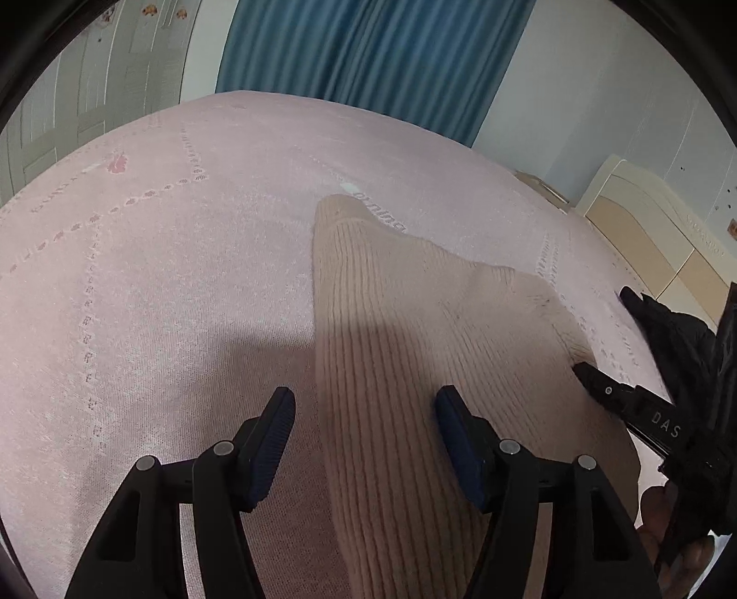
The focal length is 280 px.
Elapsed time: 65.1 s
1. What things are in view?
Bed, pink bedspread, beige ribbed garment, blue curtain, black cloth, gripper, headboard
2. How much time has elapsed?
The elapsed time is 65.1 s.
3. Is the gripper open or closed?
The gripper is open.
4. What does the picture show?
A black gripper is at a beige ribbed garment over a pink patterned bedspread, with a blue curtain behind.
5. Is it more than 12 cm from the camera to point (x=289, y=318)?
yes
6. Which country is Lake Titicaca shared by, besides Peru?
Bolivia
